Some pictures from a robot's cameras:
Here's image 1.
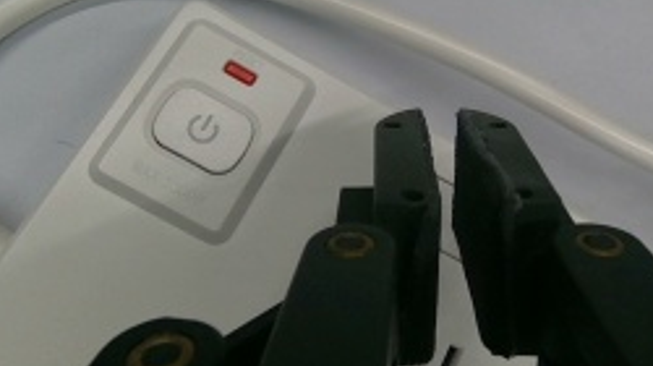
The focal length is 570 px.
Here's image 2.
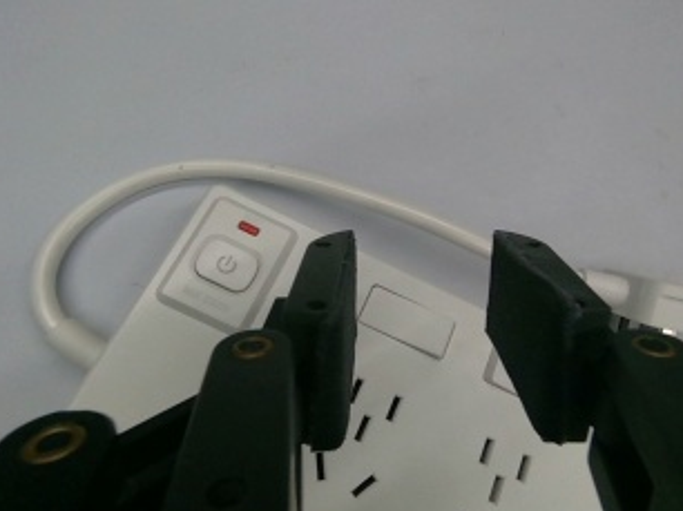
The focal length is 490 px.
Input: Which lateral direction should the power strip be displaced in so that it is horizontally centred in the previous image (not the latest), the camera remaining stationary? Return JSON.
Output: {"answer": "right"}
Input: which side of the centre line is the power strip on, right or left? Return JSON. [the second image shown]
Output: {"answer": "right"}
